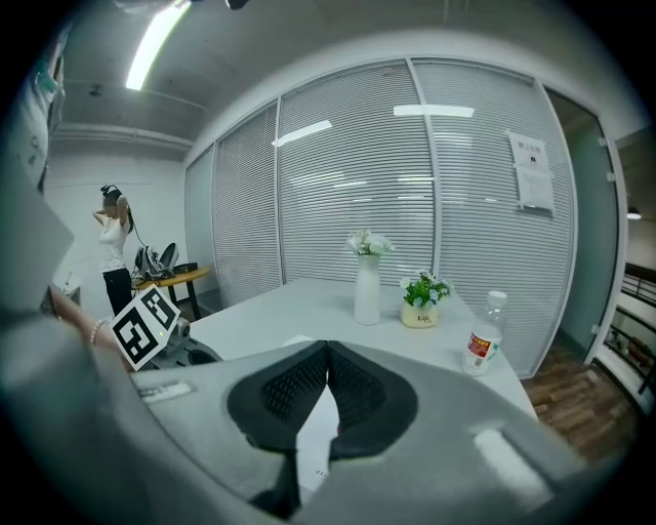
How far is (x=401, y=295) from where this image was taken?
74.6cm

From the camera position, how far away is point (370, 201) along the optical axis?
35.58 inches

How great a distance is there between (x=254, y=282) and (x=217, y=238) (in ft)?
2.646

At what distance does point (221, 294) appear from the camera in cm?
178.3

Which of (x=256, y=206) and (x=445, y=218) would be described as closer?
(x=445, y=218)

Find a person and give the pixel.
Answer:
(111,256)

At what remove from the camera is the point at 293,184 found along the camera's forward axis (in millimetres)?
1099

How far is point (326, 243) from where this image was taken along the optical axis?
106.9 centimetres

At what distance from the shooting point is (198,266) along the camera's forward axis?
1990 mm

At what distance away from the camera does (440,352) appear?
0.323 metres

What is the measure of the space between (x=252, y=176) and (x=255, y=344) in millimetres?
1448

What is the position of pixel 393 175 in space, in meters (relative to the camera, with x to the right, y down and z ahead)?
(0.381, -0.528, 0.822)

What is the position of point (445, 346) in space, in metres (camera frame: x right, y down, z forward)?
(0.322, 0.231, 0.341)

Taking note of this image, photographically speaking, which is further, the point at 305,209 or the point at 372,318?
the point at 305,209

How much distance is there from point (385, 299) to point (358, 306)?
0.258 m

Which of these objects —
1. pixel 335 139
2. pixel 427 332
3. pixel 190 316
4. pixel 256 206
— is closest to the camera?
pixel 427 332

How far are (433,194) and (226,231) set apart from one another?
1.926m

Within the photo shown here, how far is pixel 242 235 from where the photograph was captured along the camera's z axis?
1415 mm
